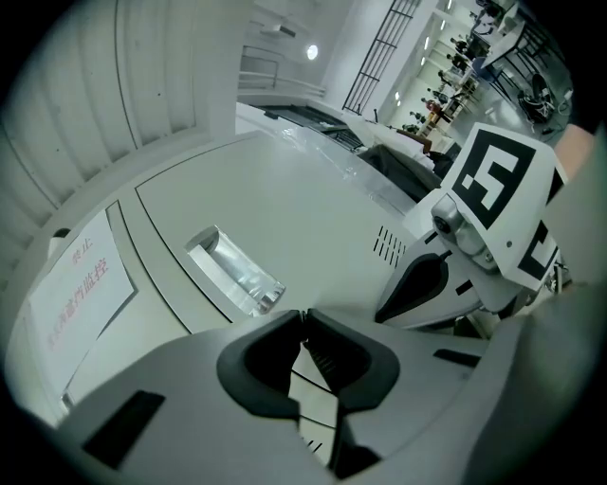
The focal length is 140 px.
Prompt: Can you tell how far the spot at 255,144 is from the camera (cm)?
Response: Estimated at 26 centimetres.

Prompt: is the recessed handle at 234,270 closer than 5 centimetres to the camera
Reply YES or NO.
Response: NO

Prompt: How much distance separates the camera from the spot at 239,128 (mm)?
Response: Approximately 1241 millimetres.

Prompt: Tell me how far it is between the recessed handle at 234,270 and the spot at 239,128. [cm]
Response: About 176 centimetres, straight-line.

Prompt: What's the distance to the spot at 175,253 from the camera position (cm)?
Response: About 12 centimetres.

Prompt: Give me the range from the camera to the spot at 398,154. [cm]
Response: I'd estimate 73 centimetres.

